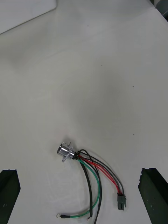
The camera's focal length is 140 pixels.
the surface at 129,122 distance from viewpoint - 30.7 cm
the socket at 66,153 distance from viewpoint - 27.8 cm
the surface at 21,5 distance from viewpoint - 34.1 cm
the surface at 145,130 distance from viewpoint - 30.0 cm
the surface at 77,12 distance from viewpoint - 39.1 cm
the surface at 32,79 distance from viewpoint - 34.9 cm
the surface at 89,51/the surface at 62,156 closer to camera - the surface at 62,156
